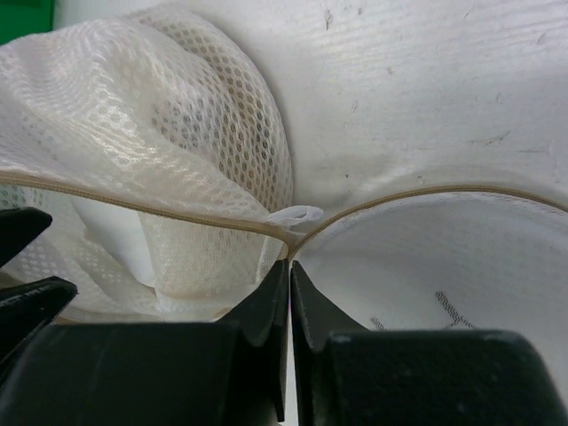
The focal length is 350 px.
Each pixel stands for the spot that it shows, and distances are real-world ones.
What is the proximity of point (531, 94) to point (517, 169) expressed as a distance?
2.5 centimetres

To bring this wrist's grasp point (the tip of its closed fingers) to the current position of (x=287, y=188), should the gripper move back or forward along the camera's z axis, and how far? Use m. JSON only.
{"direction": "forward", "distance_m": 0.028}

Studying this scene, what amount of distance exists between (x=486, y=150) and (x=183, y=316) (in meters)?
0.141

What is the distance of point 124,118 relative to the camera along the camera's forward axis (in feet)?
0.407

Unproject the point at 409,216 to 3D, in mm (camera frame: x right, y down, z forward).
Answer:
(52, -1, 152)

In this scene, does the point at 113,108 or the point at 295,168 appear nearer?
the point at 113,108

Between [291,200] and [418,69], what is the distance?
3.33 inches

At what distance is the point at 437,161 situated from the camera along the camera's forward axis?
0.138m

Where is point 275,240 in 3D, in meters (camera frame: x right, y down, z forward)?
(-0.007, 0.010, 0.159)

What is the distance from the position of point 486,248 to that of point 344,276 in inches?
2.77

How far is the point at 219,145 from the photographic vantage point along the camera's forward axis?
0.472 ft

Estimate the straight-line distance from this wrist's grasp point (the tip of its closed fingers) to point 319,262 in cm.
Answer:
4.5

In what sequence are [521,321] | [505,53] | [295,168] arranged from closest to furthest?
[505,53]
[521,321]
[295,168]

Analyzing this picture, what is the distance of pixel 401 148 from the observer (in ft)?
0.475

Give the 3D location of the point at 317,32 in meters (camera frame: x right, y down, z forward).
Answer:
(0.011, -0.081, 0.151)

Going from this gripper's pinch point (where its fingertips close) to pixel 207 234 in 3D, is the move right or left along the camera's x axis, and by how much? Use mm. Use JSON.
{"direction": "left", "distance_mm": 33}

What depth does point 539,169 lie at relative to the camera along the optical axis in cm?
11.9

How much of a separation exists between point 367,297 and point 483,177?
0.081 m

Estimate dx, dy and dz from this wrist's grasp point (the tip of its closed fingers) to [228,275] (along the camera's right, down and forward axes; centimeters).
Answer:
(-2.6, 0.7, 0.5)

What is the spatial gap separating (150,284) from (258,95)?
10.7cm

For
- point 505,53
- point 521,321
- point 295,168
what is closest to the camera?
point 505,53

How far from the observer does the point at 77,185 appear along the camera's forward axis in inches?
4.57

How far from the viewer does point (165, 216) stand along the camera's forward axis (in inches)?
4.94

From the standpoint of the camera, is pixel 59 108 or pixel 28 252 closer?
pixel 59 108

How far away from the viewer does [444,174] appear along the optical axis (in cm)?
13.8

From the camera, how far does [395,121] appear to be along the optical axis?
5.63 inches

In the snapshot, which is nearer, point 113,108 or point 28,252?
point 113,108
